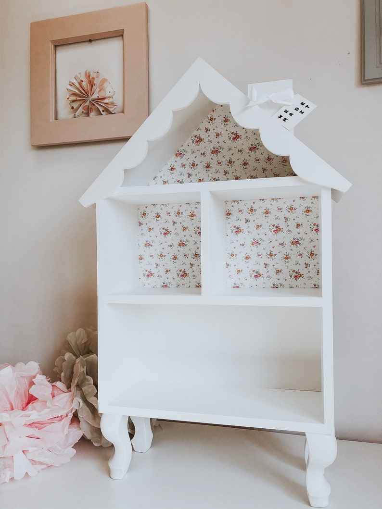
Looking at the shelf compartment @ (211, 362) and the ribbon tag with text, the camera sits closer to the ribbon tag with text.
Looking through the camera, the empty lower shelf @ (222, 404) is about 0.804 m away.
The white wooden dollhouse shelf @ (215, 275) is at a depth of 0.829 m.
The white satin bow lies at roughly 0.768 m from the camera.
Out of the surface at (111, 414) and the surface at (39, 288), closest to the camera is the surface at (111, 414).
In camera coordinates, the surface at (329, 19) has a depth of 0.924 m.
